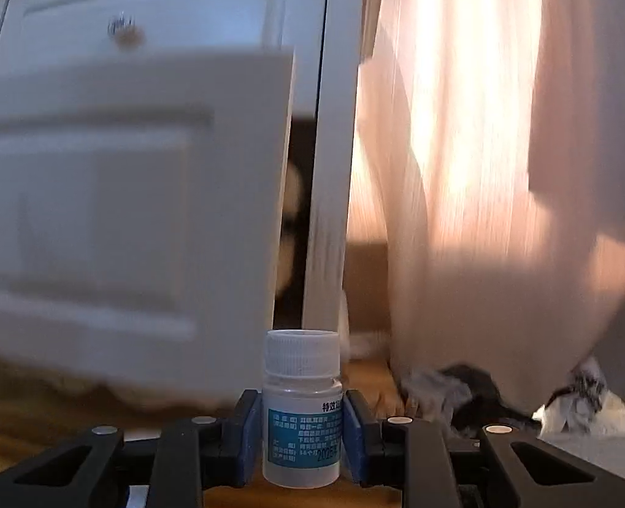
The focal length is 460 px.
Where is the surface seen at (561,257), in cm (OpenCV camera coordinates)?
(49.9, -0.1, 81.7)

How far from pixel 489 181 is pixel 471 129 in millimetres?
111

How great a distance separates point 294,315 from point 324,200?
106mm

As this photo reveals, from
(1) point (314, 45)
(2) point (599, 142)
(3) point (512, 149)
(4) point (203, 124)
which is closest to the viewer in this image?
(4) point (203, 124)

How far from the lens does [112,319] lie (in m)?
0.234

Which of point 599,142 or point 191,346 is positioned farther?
point 599,142

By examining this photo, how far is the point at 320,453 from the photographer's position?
4.71 inches

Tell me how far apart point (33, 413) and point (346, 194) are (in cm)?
44.6

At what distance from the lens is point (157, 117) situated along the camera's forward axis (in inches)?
8.90

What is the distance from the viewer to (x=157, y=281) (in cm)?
23.0

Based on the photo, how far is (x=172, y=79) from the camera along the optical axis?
0.734ft

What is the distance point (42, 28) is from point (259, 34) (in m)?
0.266

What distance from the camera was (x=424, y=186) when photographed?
2.710 ft

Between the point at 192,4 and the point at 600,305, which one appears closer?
the point at 192,4

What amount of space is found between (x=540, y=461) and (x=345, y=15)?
1.366 ft

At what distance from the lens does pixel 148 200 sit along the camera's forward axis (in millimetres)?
228

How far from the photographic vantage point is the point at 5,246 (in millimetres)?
236

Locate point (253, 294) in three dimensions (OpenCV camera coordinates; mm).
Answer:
(-30, 20, 228)

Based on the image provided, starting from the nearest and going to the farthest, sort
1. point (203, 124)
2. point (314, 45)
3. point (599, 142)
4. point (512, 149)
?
1. point (203, 124)
2. point (314, 45)
3. point (599, 142)
4. point (512, 149)

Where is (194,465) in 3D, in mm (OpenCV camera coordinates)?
(-21, 37, 73)

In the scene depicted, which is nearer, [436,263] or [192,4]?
[192,4]

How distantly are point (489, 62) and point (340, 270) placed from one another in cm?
71.2

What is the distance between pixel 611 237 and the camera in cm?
75.6
